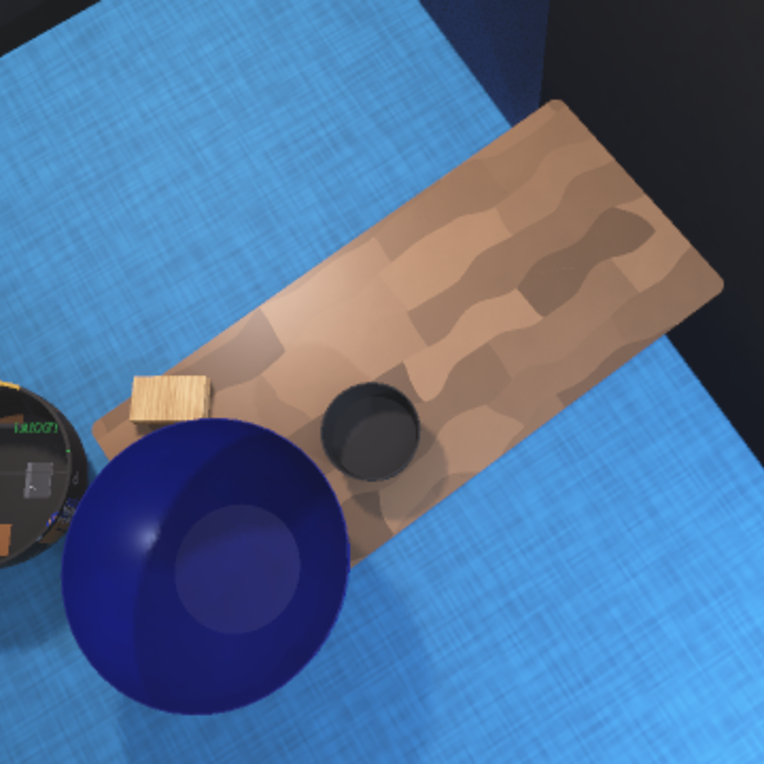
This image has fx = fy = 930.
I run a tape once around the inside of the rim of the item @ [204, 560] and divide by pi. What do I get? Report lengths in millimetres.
around 187 mm
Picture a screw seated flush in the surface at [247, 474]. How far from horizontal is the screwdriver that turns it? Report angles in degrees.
around 41 deg
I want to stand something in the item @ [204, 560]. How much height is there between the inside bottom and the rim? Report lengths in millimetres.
around 82 mm
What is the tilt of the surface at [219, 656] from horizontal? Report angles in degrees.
around 47 deg
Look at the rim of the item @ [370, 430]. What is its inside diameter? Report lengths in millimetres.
around 70 mm
